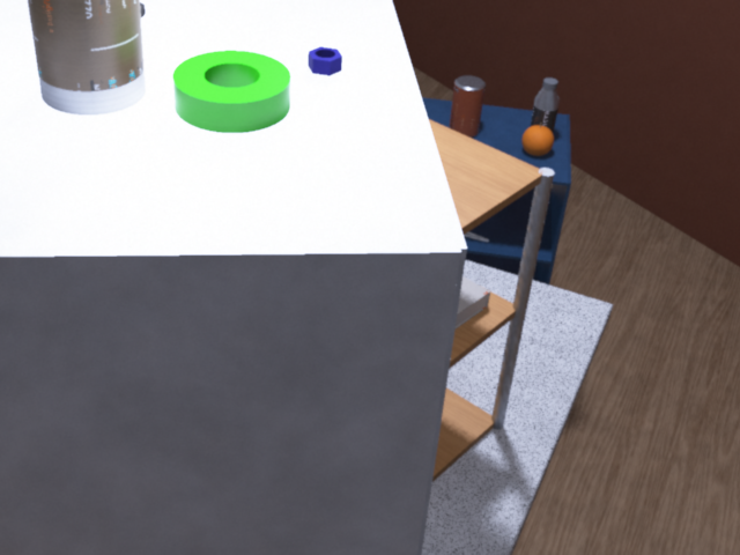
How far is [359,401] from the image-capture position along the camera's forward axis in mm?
538

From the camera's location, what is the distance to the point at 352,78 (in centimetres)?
62.6

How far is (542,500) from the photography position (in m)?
2.486

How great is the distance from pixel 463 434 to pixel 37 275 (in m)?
0.937

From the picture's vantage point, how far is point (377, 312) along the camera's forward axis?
502mm

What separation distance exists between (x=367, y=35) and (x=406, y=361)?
0.256 m

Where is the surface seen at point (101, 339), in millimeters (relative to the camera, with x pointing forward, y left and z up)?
(494, 131, -30)

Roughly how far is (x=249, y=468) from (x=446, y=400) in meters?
0.846

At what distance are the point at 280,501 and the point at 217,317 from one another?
140mm

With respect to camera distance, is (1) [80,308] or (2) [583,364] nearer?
(1) [80,308]

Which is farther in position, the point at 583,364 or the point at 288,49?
the point at 583,364

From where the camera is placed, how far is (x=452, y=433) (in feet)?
4.394

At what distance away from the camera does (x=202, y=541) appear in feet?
1.951

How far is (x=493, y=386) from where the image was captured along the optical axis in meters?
1.432

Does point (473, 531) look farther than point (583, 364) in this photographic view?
No

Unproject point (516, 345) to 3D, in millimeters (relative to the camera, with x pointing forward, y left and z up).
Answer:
(1275, -182, -84)

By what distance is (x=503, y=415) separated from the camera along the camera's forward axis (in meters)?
1.351
